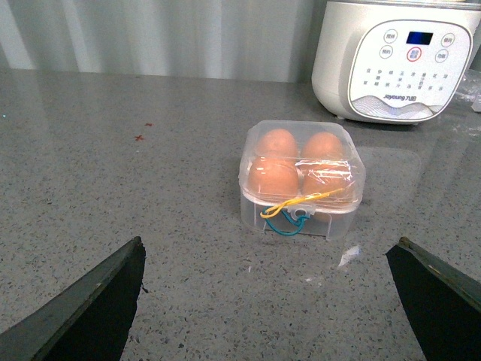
1. How far forward until the jaws are level with the orange-brown egg seen at (273, 180) (centimeters)?
The orange-brown egg seen at (273, 180) lies ahead of the gripper tips, along the gripper axis, by 12.3 centimeters.
2. Could you tell me how far to the left or right the orange-brown egg seen at (273, 180) is from the fingers (centimeters)?
Centering the tool tip on the orange-brown egg seen at (273, 180) calls for a sideways translation of 1.7 centimeters right.
3. side-to-side offset of the white rice cooker from fingertips
Measure in centimeters.
The lateral offset of the white rice cooker from the gripper fingertips is 19.4 centimeters right.
4. can u tell if the box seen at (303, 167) is left or right of gripper
Horizontally, the box is offset from the gripper to the right.
5. What's the vertical misalignment between the gripper heading and the white rice cooker, seen in the wrist cam (centimeters)?
In end-effector coordinates, the vertical delta from the gripper's pointing axis to the white rice cooker is 1.1 centimeters up.
6. gripper pushed 20 centimeters where it points... still short of the white rice cooker? True or false?
True.
7. Along the tool's pointing axis, how far past the tip is the box (centimeters)?
Along the tool axis, the box sits beyond the tool tip by 13.8 centimeters.
